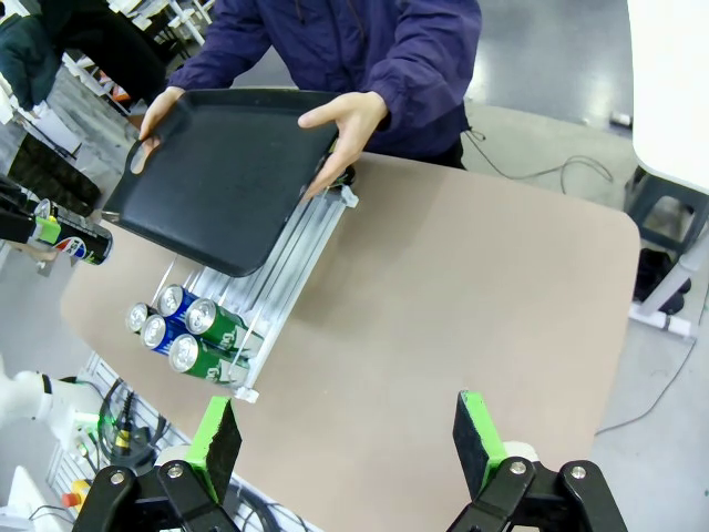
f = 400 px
Operator: The tray at <222, 177> or the spot at <49, 317>: which one is farther away from the camera?
Robot: The spot at <49, 317>.
Operator: Tell me which of the spot at <302, 64> and the spot at <688, 238> sits nearer to the lens.
Robot: The spot at <302, 64>.
Operator: Work out how far the spot at <302, 64> is from the spot at <659, 495>. Give it in centimetres. Round it.
Robot: Approximately 166 cm.
Operator: How far is the spot at <663, 333> from where the picture was taken in centimetres? Round it.
Robot: Approximately 118 cm.
Operator: Looking at this photo, would you say the spot at <624, 69> is nearer to the camera than the spot at <659, 495>? True or false?
Robot: False.
Operator: Depth to the spot at <345, 41>, please. Give it in centimetres. Round it.
Robot: Approximately 60 cm.
Operator: Quick check: how far is the tray at <222, 177> from the spot at <663, 333> in centimetres? Round it.
Robot: Approximately 152 cm.
